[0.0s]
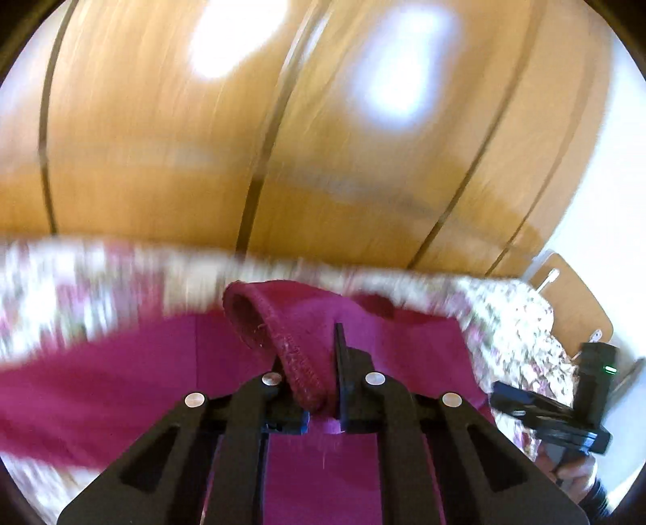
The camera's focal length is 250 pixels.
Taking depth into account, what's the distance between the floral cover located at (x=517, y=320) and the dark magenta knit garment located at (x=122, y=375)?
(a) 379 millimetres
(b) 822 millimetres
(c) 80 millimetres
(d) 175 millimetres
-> (b) 822 millimetres
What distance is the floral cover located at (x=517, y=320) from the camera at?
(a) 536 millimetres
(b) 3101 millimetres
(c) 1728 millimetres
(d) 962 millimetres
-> (a) 536 millimetres
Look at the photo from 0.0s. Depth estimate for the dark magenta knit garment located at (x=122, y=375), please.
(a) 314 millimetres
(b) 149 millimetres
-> (b) 149 millimetres
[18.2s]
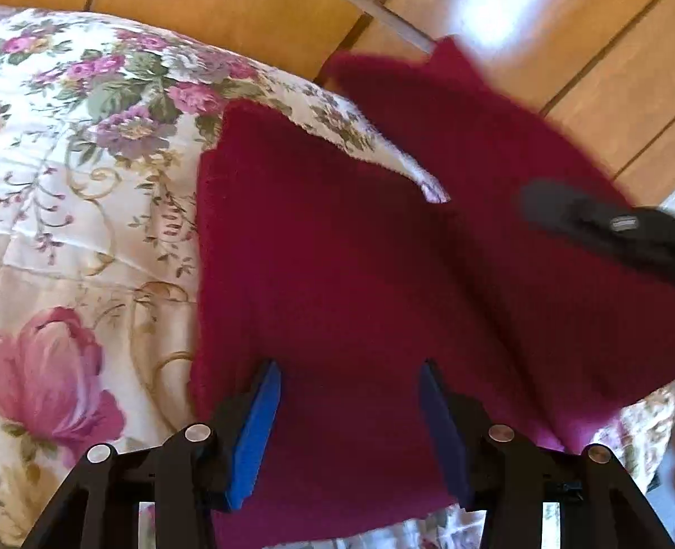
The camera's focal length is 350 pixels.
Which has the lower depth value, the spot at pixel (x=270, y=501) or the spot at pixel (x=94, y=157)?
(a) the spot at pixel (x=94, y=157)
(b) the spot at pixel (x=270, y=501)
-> (b) the spot at pixel (x=270, y=501)
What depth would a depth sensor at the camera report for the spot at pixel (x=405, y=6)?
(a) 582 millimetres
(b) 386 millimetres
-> (b) 386 millimetres
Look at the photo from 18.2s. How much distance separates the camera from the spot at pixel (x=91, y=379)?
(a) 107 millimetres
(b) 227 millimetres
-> (a) 107 millimetres
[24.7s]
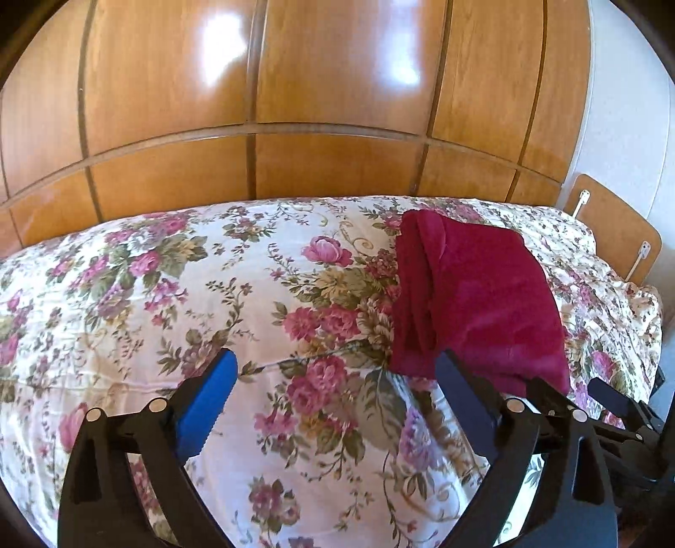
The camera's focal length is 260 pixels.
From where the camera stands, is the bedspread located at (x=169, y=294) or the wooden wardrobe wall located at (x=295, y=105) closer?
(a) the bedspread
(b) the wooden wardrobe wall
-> (a) the bedspread
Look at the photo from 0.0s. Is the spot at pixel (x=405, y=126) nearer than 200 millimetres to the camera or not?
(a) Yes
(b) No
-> (b) No
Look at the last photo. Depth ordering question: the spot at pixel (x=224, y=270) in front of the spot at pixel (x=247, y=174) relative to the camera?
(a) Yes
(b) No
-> (a) Yes
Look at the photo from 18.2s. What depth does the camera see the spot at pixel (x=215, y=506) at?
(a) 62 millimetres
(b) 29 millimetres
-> (a) 62 millimetres
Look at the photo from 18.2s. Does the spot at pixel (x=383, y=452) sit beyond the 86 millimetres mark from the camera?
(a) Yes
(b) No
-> (a) Yes
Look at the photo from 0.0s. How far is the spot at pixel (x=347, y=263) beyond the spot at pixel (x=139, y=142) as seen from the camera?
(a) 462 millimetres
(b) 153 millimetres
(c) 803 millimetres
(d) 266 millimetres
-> (d) 266 millimetres
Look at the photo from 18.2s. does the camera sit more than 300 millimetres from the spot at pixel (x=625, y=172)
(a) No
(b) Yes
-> (b) Yes
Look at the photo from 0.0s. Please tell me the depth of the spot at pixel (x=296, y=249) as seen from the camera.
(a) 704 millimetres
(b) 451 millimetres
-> (b) 451 millimetres
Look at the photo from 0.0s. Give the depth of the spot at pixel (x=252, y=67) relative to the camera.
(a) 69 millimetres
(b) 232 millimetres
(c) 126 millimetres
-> (b) 232 millimetres
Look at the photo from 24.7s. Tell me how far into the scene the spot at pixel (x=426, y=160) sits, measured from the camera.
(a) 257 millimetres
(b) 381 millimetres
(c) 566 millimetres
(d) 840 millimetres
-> (c) 566 millimetres
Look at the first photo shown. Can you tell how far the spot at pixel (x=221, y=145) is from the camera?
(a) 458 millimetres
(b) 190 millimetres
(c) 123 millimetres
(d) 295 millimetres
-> (d) 295 millimetres
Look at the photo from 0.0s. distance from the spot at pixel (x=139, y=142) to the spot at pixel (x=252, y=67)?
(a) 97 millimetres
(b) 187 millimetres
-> (b) 187 millimetres
